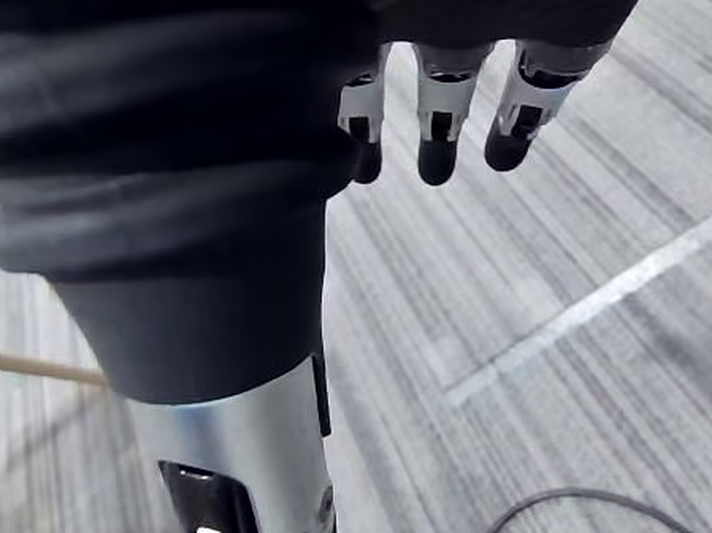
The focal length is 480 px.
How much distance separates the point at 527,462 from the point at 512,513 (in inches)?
1.78

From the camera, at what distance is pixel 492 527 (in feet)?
1.38

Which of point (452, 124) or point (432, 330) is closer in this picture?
point (452, 124)

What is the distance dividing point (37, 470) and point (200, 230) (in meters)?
0.94

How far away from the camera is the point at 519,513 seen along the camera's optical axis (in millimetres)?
414

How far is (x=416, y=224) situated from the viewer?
1.959 ft

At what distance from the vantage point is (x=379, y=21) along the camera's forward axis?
7.2cm

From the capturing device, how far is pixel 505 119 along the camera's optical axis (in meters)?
0.16

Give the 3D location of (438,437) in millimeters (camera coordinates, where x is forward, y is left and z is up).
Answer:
(477, -83, -172)

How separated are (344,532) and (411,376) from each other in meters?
0.17

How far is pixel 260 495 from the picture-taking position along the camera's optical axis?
0.07 meters

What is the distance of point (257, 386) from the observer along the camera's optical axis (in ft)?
0.21

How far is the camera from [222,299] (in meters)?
0.06

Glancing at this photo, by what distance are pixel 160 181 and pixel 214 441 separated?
0.116 ft

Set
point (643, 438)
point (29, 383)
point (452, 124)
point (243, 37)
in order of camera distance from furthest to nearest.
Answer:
1. point (29, 383)
2. point (643, 438)
3. point (452, 124)
4. point (243, 37)

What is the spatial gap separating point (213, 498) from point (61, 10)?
0.200 ft

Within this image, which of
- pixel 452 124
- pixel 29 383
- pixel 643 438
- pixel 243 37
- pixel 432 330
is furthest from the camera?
pixel 29 383

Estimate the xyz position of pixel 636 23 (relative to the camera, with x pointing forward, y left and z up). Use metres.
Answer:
(0.559, -0.321, 0.279)

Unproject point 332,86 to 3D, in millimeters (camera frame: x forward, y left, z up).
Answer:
(63, 3, 23)

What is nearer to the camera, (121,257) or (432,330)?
(121,257)

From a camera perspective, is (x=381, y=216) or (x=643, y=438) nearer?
(x=643, y=438)

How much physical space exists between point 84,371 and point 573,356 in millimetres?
674

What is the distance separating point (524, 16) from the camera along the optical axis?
88 millimetres
